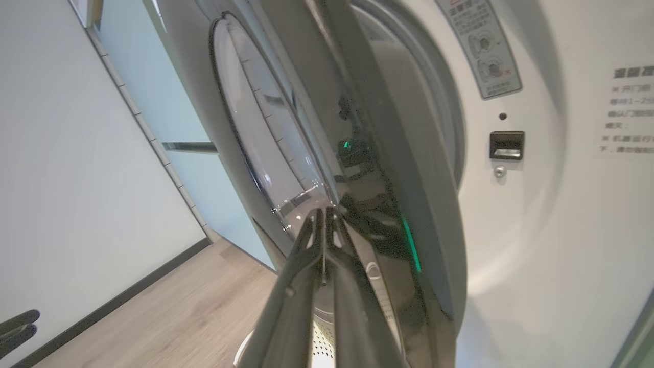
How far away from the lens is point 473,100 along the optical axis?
15.6 cm

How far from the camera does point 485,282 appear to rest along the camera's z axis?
208mm

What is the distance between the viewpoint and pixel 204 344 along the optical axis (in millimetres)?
645

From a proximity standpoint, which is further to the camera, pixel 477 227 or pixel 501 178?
pixel 477 227

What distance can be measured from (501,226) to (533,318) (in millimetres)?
93

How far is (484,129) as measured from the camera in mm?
160

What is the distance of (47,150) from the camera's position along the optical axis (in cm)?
91.7

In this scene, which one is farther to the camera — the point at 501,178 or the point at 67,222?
the point at 67,222

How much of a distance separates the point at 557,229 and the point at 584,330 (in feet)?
0.33

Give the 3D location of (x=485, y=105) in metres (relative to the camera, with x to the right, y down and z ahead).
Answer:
(0.102, -0.051, 0.154)

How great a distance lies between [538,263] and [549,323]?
6.5 centimetres

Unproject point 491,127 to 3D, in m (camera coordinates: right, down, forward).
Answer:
(0.108, -0.037, 0.156)

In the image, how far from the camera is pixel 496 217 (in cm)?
17.8

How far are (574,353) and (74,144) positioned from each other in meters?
1.53

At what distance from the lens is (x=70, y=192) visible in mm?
1004

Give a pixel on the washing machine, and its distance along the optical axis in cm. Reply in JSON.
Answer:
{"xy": [536, 214], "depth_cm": 15.5}

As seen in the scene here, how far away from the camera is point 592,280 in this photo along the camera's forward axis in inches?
6.05

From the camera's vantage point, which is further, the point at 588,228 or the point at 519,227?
the point at 519,227
